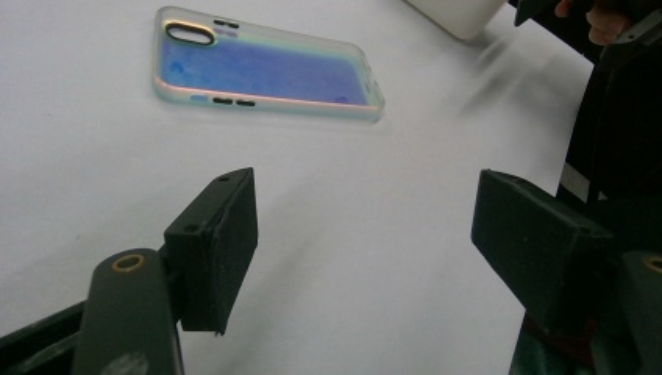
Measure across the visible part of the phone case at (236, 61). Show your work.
Physical size ≈ 15.2 cm
Opposite edges: (155, 51), (373, 79)
Apparent size = √((373 - 155)² + (79 - 51)²) = 220 px
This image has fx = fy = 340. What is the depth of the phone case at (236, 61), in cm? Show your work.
Distance from the camera = focal length × physical size / apparent size = 340 × 15.2 / 220 = 23.5 cm
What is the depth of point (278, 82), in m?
0.23
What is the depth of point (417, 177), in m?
0.23
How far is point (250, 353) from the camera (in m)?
0.14
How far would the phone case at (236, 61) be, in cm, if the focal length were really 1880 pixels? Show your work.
Distance from the camera = focal length × physical size / apparent size = 1880 × 15.2 / 220 = 129.9 cm
